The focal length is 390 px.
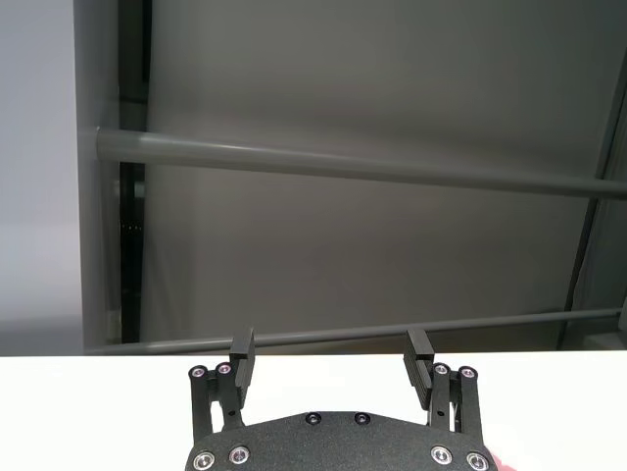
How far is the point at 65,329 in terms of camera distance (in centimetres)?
45.3

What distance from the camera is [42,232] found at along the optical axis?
42.2 cm

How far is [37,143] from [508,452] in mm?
549

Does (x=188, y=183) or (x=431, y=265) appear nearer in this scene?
(x=188, y=183)

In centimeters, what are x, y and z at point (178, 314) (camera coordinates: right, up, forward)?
(-29.5, -17.9, 86.1)

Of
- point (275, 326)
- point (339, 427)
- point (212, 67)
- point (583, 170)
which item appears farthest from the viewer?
point (583, 170)

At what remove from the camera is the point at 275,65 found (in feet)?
2.614

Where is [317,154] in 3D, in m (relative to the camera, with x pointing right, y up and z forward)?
(0.013, 0.141, 0.676)

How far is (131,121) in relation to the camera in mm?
792

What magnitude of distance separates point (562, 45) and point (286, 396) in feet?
3.720

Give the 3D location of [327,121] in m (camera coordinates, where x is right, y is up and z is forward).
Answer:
(0.039, 0.254, 0.857)

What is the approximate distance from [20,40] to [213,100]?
1.371ft

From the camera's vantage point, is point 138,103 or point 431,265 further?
point 431,265

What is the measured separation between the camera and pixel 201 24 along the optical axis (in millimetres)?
744

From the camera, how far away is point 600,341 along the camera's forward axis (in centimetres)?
99.1

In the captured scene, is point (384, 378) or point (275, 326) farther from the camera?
point (275, 326)

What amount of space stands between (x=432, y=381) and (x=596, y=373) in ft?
1.632

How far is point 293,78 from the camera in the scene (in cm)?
81.3

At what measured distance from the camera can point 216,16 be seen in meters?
0.748

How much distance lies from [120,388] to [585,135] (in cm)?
129.1

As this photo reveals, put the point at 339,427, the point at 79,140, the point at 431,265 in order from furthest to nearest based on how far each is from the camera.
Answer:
1. the point at 431,265
2. the point at 79,140
3. the point at 339,427

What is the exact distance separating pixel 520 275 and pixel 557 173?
31.4cm

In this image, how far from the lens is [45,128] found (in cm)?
40.0
